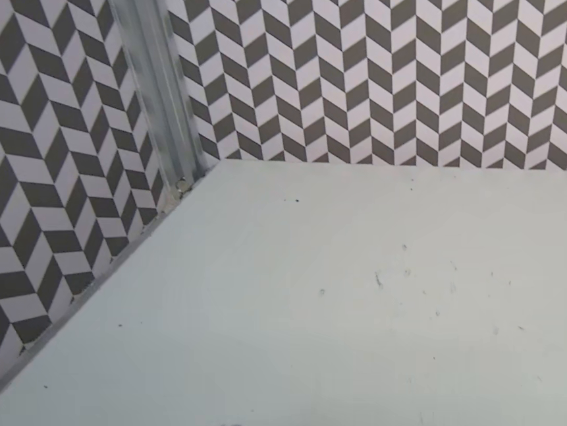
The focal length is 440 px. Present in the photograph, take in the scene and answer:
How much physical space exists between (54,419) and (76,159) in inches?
8.15

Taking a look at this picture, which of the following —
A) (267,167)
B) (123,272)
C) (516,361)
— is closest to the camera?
(516,361)

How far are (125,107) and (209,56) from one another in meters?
0.090

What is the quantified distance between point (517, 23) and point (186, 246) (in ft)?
1.183

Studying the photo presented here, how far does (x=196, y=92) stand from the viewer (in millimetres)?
514

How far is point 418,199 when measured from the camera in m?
0.425

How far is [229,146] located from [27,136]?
18.9cm

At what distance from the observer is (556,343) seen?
0.831 feet

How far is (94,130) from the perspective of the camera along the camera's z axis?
457 millimetres

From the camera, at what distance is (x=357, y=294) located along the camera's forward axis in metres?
0.329

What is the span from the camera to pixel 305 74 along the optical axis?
475 millimetres

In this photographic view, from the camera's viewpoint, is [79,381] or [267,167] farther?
[267,167]

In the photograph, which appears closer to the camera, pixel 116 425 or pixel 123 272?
pixel 116 425

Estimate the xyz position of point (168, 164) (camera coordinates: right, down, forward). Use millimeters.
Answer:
(-112, -49, 538)

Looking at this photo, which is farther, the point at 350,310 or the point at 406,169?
the point at 406,169

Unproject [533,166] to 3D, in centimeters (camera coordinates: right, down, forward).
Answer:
(27.6, -4.7, 44.0)

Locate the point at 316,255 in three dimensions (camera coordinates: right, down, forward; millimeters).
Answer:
(30, 33, 376)

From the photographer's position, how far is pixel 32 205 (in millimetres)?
407

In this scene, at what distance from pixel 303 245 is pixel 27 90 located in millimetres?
222

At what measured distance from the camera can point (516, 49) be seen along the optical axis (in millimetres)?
392

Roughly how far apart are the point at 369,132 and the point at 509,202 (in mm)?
170

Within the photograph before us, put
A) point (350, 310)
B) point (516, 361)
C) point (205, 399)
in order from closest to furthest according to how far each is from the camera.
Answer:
1. point (516, 361)
2. point (205, 399)
3. point (350, 310)

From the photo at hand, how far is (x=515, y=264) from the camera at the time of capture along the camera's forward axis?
0.320m
